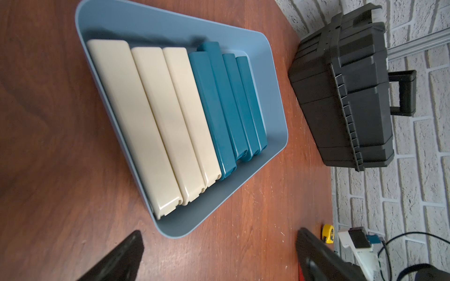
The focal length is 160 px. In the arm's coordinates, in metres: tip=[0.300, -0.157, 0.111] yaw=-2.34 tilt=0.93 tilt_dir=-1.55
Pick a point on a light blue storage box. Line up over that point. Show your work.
Light blue storage box: at (170, 31)
Where the gripper would land: (170, 209)
Error right in the picture ≈ -0.004 m
Error up in the picture ≈ 0.173 m
Picture right, in the arm's axes = (cos(yaw), sin(yaw)) = (cos(-2.34), sin(-2.34)) = (-0.696, -0.718)
Picture up, in the arm's axes = (-sin(yaw), cos(yaw)) = (0.718, -0.696)
Move = error right * picture right + error up * picture up = -0.004 * (-0.696, -0.718) + 0.173 * (0.718, -0.696) = (0.127, -0.118) m
Goal = tip + move = (0.300, -0.157) + (0.127, -0.118) = (0.427, -0.275) m
Distance to move = sqrt(0.127^2 + (-0.118)^2) = 0.173 m
Lined up to begin with (within 0.02 m)? 0.173 >= 0.02, so no
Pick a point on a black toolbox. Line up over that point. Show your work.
Black toolbox: at (341, 97)
Where the gripper would land: (170, 209)
Error right in the picture ≈ 0.390 m
Error up in the picture ≈ 0.188 m
Picture right, in the arm's axes = (cos(yaw), sin(yaw)) = (cos(-2.34), sin(-2.34)) = (-0.696, -0.718)
Picture up, in the arm's axes = (-sin(yaw), cos(yaw)) = (0.718, -0.696)
Move = error right * picture right + error up * picture up = 0.390 * (-0.696, -0.718) + 0.188 * (0.718, -0.696) = (-0.136, -0.411) m
Goal = tip + move = (0.300, -0.157) + (-0.136, -0.411) = (0.164, -0.568) m
Distance to move = sqrt((-0.136)^2 + (-0.411)^2) = 0.433 m
Lined up to begin with (within 0.02 m)? 0.433 >= 0.02, so no
